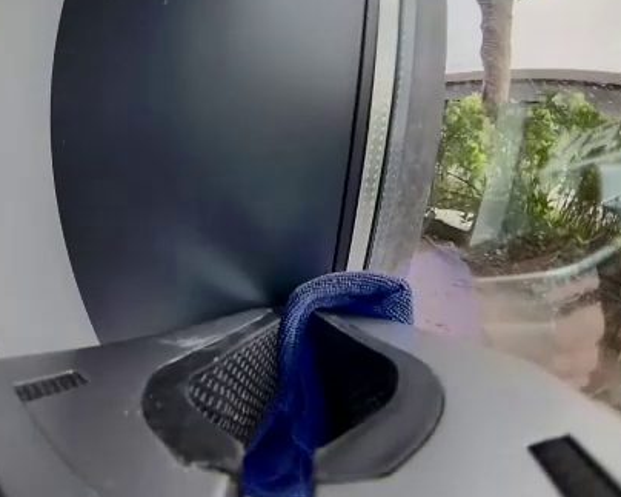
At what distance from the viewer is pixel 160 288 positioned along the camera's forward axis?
3.15 inches

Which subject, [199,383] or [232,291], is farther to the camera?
[232,291]

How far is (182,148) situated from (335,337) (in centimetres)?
8.7

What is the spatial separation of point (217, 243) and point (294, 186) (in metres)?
0.038

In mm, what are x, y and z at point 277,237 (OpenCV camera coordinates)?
(-16, -5, 113)

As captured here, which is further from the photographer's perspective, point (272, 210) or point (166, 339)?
point (272, 210)

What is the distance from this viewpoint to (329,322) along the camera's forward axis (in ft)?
0.304

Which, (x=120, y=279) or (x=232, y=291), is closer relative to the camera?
(x=120, y=279)

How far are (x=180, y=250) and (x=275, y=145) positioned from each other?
0.053 metres

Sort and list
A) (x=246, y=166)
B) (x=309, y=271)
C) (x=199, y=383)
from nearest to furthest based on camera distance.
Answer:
1. (x=199, y=383)
2. (x=246, y=166)
3. (x=309, y=271)

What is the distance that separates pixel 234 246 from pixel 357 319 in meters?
0.058

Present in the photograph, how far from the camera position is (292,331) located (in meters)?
0.099

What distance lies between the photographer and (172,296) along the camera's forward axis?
0.275 feet

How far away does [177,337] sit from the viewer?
69mm

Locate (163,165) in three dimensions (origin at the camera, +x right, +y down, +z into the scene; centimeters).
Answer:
(-4.8, -2.5, 6.4)

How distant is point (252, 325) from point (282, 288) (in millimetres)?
34

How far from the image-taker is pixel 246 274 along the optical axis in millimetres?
112

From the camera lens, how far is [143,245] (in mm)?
71

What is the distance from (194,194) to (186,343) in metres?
0.049

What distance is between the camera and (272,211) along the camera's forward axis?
0.092 metres

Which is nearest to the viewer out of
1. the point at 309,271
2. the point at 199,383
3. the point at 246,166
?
the point at 199,383

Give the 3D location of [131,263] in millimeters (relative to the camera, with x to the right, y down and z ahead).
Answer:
(-63, 8, 71)

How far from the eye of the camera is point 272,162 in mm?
84
